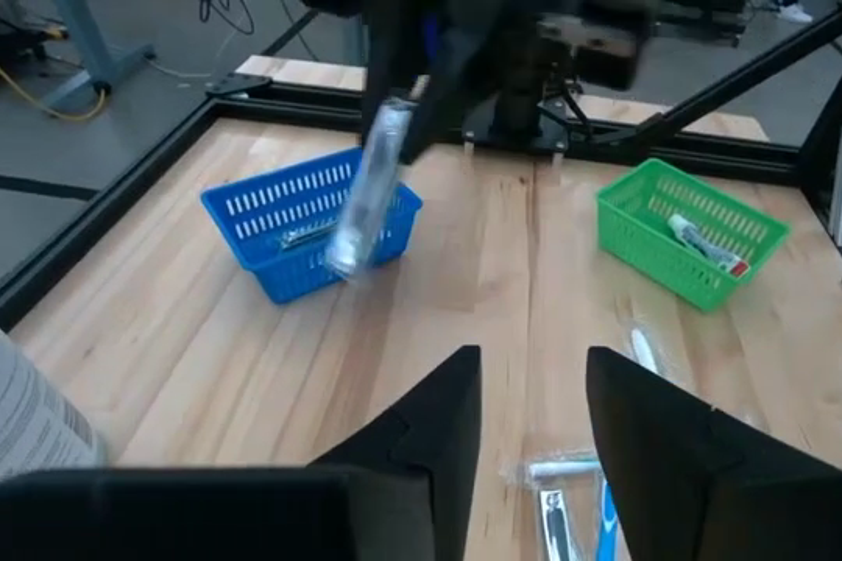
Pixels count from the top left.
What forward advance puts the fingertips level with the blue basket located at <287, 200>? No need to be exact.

Roughly 366 millimeters.

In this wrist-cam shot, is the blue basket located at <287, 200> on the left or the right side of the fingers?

Left.

